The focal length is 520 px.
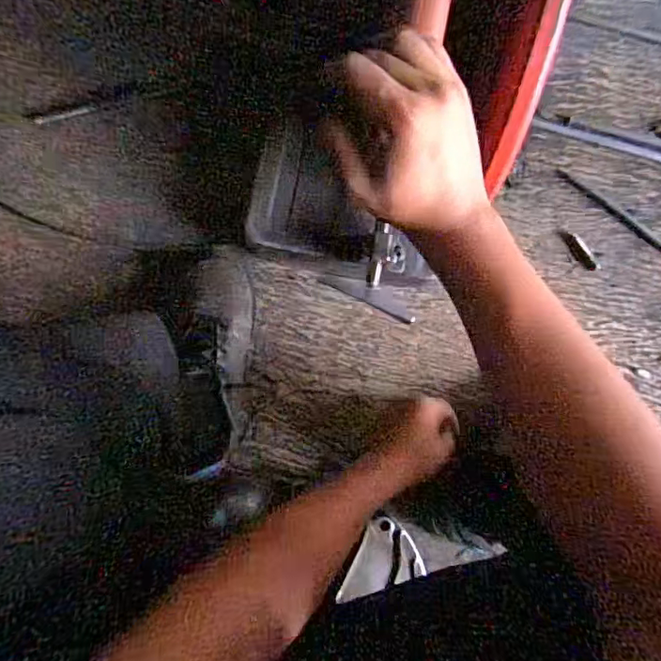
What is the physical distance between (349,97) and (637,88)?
0.67 m

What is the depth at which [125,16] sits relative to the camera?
67.6 cm

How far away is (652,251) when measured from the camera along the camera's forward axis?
2.346 feet

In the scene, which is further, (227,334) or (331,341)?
(331,341)

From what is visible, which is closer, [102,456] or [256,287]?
[102,456]

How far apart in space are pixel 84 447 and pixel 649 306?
740 millimetres

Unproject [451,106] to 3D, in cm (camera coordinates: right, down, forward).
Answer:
(6.4, -11.9, 26.6)

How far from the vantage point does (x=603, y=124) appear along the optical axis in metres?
0.71

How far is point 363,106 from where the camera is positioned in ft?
0.86

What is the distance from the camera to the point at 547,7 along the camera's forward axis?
30.5 centimetres

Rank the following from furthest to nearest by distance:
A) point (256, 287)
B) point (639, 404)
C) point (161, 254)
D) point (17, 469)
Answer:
point (256, 287), point (161, 254), point (17, 469), point (639, 404)

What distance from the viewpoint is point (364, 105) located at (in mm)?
262

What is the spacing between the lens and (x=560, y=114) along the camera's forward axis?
0.71 metres

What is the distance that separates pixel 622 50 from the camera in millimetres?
717

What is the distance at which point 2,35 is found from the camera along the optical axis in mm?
675

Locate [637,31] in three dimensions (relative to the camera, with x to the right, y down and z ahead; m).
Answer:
(0.461, -0.449, 0.720)

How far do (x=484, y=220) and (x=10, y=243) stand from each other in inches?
25.34

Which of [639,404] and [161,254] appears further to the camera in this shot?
[161,254]

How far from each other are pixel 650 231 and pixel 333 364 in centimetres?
49.8

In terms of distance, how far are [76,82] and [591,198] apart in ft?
2.34

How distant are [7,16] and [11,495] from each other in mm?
572

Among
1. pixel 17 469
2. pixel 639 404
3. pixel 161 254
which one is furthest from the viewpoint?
pixel 161 254

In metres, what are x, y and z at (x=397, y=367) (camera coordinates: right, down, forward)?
(0.094, 0.049, 0.712)
